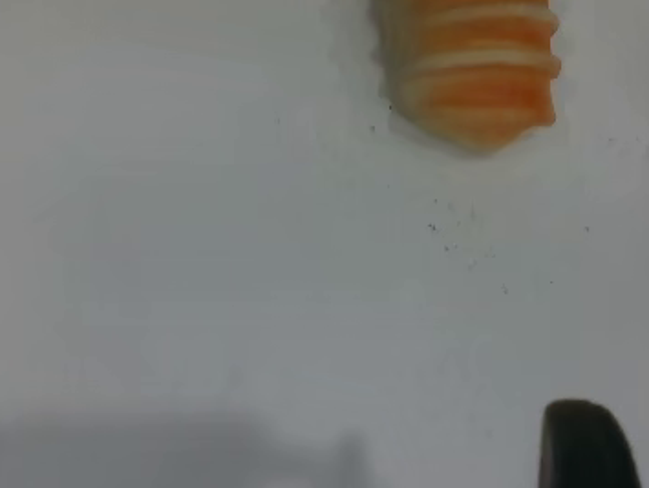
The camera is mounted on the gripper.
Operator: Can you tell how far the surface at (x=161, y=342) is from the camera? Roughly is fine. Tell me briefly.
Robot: About 39 cm.
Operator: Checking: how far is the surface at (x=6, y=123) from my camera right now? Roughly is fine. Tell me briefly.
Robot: It's 39 cm away.
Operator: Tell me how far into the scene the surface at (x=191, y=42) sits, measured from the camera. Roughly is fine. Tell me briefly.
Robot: Roughly 41 cm from the viewpoint.
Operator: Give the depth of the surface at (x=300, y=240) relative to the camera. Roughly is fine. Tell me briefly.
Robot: It's roughly 40 cm from the lens.
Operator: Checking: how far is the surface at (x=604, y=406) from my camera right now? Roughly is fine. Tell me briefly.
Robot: 40 cm from the camera.
